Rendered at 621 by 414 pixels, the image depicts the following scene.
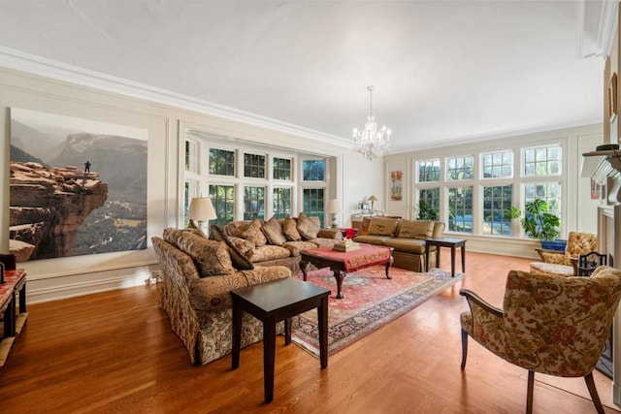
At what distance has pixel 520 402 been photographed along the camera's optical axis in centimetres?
173

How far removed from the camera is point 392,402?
5.66 feet

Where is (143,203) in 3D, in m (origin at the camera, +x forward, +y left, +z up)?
(4.03, 2.53, 0.06)

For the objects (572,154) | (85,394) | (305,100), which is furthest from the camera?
(572,154)

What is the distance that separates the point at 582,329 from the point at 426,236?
12.3 feet

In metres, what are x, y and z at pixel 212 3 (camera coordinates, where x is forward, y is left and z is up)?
(2.33, 0.86, 1.78)

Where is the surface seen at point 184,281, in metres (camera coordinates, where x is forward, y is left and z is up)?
(2.08, 0.98, -0.58)

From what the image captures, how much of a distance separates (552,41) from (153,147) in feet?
17.3

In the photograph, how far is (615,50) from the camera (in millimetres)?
2084

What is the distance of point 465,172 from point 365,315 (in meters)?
6.10

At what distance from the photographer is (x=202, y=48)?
3.01 meters

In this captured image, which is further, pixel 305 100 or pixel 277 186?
pixel 277 186

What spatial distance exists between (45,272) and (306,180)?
5531 mm

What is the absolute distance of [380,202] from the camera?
28.3 feet

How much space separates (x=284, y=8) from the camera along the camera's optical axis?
7.79 feet

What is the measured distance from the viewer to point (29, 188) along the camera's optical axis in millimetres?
3221

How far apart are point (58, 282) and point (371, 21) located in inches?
189

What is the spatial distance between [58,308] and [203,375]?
251 cm

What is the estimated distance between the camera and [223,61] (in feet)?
10.8

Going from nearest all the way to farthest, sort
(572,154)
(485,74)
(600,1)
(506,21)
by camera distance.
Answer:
(600,1) < (506,21) < (485,74) < (572,154)

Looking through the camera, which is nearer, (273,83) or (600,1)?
(600,1)

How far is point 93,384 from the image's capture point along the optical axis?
74.4 inches
